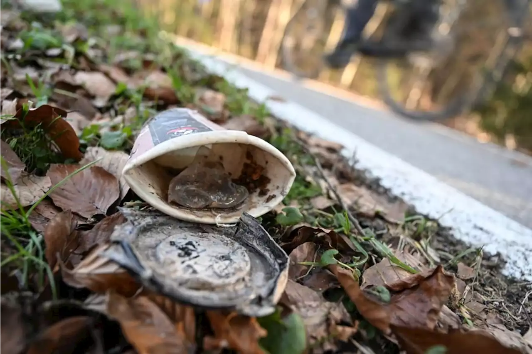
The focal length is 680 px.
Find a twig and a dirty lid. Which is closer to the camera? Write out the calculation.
Twig: at (332, 189), depth: about 44.7 cm
Dirty lid: at (203, 261), depth: about 31.9 cm
Comparison: 31.9 < 44.7
Closer to the camera: dirty lid
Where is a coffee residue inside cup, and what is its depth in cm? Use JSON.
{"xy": [205, 184], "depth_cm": 38.6}
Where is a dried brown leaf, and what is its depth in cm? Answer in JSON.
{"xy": [402, 302], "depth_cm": 33.7}
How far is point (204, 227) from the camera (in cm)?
35.7
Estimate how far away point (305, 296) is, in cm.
33.5
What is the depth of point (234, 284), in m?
0.308
